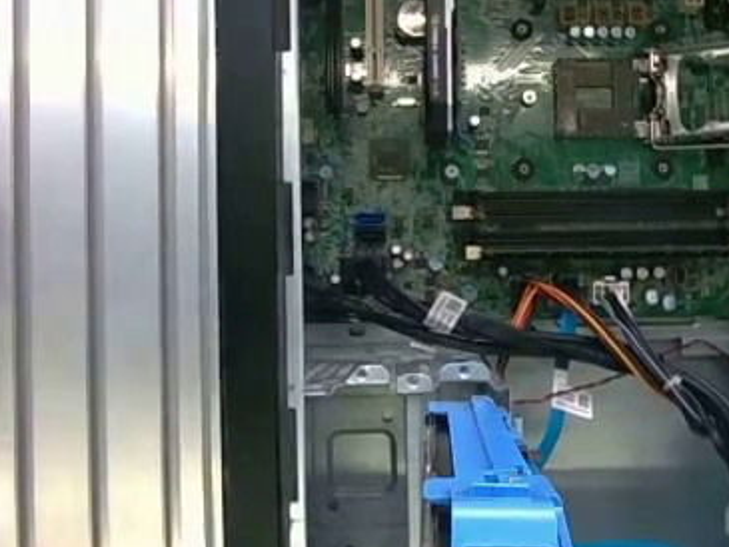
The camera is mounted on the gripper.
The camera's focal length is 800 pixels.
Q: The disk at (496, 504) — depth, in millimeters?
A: approx. 124 millimeters
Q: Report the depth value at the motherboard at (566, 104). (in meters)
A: approx. 0.417 meters
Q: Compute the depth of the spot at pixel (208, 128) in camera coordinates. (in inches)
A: approx. 17.7 inches
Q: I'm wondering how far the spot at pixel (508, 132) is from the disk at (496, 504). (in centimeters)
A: approx. 32.1 centimeters
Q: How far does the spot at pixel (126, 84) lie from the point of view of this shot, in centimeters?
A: approx. 45.2 centimeters
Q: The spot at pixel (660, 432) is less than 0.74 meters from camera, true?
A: yes
